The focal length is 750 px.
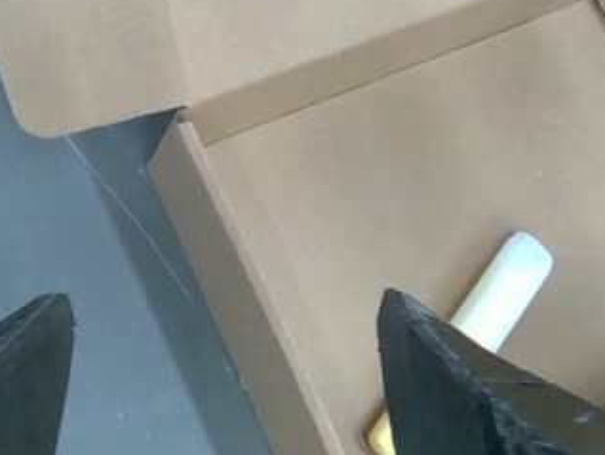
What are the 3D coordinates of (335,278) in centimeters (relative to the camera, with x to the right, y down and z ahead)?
(1.3, 2.2, 31.7)

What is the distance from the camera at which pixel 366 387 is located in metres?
0.31

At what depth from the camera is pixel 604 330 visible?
0.36 meters

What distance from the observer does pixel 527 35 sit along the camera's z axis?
37.6 centimetres

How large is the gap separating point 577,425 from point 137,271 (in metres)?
0.22

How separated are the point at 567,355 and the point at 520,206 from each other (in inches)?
2.79

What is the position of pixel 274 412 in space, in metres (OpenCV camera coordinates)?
(-0.011, 0.068, 0.275)

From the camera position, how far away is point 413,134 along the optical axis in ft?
1.12

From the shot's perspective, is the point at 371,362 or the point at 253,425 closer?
the point at 253,425

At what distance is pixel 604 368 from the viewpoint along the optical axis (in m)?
0.36

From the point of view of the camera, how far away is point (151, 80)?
228 mm

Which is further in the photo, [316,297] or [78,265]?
[316,297]

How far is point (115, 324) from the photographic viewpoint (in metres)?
0.28

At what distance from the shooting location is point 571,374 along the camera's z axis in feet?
1.16

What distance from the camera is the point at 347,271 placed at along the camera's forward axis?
12.58 inches

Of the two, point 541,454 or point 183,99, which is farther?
point 183,99

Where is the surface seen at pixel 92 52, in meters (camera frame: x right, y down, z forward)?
(-0.063, -0.052, 0.215)

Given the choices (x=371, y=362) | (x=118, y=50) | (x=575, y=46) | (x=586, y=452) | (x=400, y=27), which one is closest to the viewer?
(x=586, y=452)

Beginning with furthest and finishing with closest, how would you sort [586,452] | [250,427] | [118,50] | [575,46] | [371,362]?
1. [575,46]
2. [371,362]
3. [250,427]
4. [118,50]
5. [586,452]

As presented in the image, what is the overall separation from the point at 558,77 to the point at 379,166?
0.369 ft

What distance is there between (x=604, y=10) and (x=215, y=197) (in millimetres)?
259

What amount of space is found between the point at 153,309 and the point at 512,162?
18.3 cm

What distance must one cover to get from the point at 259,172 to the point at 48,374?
0.19 metres
